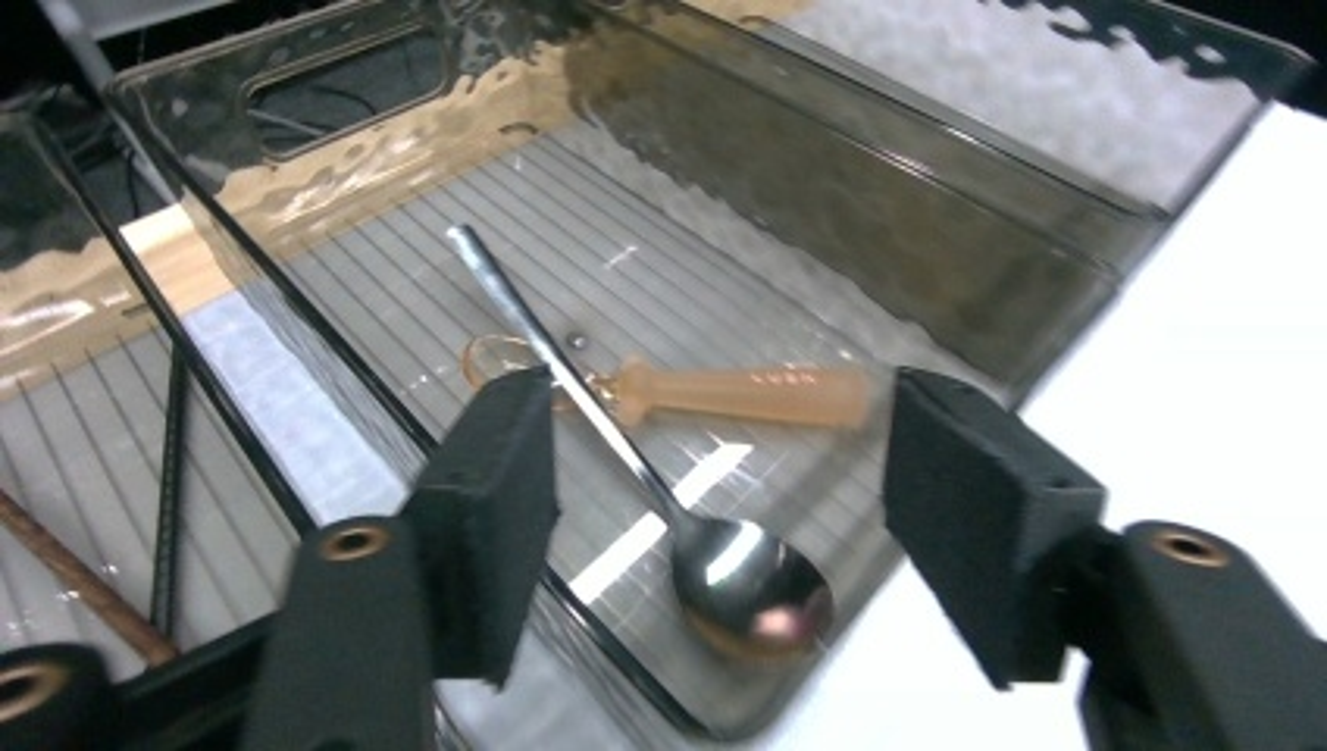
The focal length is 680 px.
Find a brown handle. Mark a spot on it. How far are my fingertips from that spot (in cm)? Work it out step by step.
Where the fingertips would meet: pixel (721, 420), depth: about 11.4 cm
Brown handle: pixel (818, 398), depth: about 21.8 cm
Forward = object depth - fingertip depth = 21.8 - 11.4 = 10.4 cm
Right of the fingertips: about 4.0 cm
Down from the fingertips: about 0.0 cm
Straight-line distance = sqrt(forward^2 + right^2 + down^2) = sqrt(10.4^2 + 4.0^2 + 0.0^2) = 11.1 cm
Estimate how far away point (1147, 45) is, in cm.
27.8
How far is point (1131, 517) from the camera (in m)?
0.21
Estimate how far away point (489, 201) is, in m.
0.29
